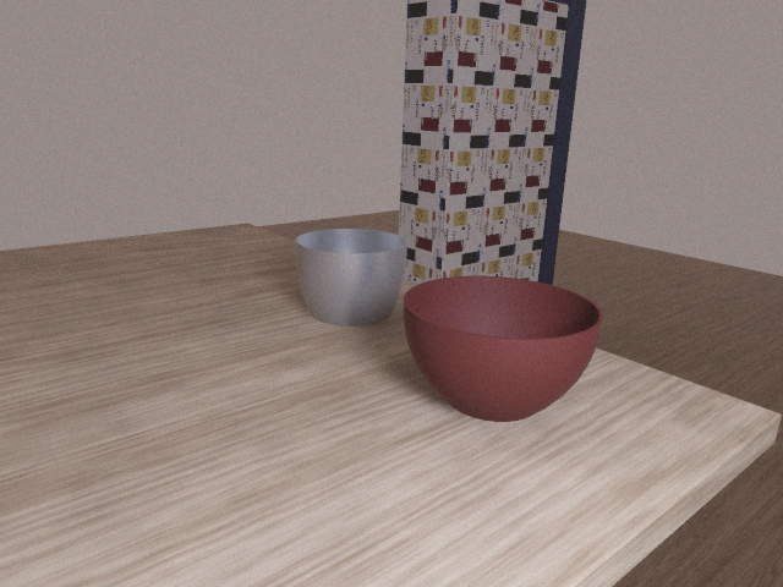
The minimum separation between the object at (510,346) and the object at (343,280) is 106 mm.
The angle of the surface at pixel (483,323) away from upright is 22 degrees.
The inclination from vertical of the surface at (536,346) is 0 degrees.
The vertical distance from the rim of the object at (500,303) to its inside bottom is 82 mm.
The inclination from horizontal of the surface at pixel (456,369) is 75 degrees.
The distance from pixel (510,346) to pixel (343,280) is 263 mm.
